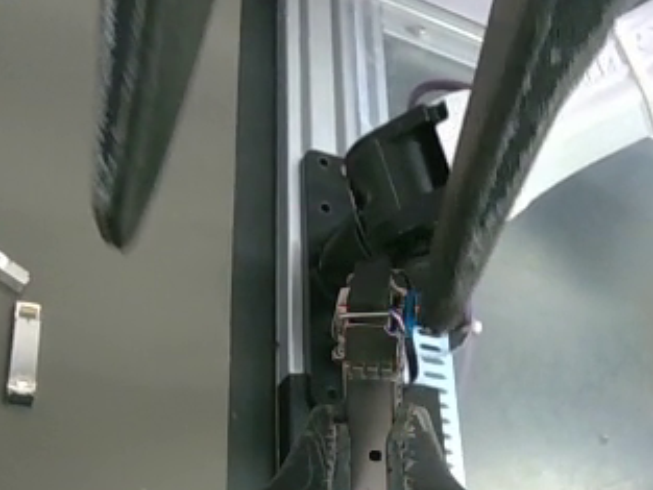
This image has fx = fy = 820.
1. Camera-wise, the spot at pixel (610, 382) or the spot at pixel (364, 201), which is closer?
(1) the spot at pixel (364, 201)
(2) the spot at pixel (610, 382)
(1)
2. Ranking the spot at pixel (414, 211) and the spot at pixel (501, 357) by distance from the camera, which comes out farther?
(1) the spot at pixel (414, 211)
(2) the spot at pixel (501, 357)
(2)
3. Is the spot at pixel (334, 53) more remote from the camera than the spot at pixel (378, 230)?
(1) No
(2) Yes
(2)
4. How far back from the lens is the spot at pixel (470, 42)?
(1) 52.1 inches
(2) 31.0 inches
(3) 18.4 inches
(2)
